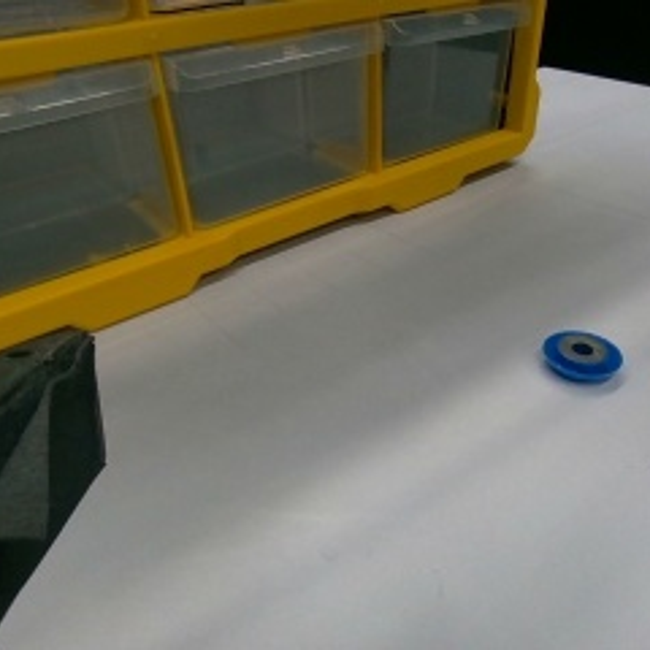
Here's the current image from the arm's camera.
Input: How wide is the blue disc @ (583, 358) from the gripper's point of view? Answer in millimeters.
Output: 28 millimeters
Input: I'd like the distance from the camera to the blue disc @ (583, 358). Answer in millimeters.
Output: 221 millimeters
